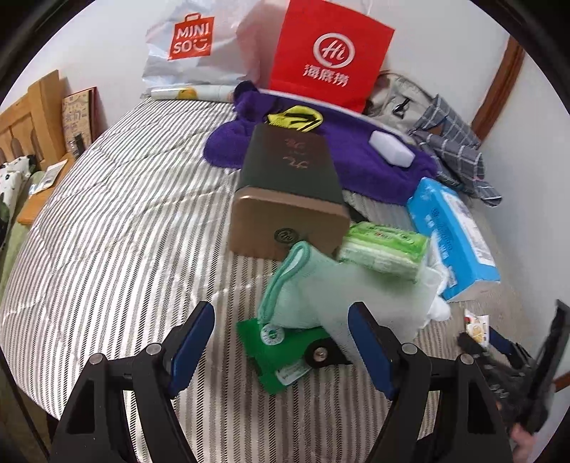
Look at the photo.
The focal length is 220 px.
Listing the blue tissue pack and the green packet at (281, 347) by position from left to right, someone accidentally reversed the order. Which ended up first, the blue tissue pack or the green packet at (281, 347)?
=> the blue tissue pack
If the arm is centered on the blue tissue pack and needs to be centered on the green packet at (281, 347), does it move right or left in the camera view?
=> left
